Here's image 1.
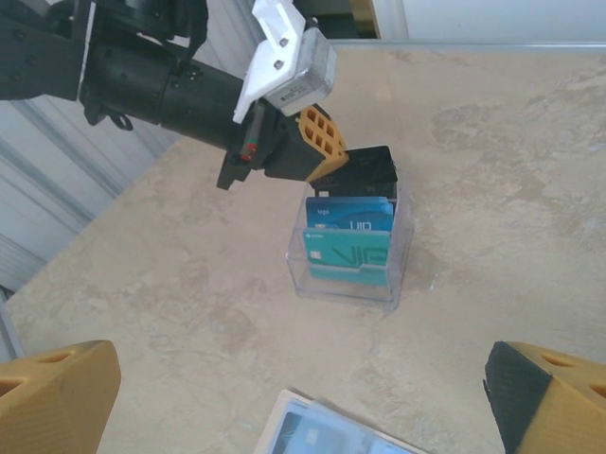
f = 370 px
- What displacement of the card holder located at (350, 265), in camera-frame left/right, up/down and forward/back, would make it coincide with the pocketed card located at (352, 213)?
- right by 0.2 centimetres, then up by 5.1 centimetres, then back by 0.0 centimetres
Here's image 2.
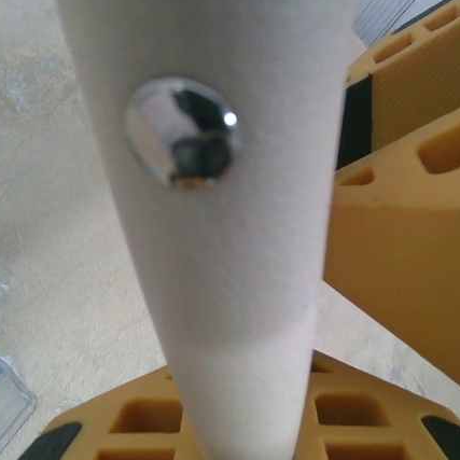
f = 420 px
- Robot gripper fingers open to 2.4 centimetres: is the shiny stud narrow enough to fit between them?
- yes
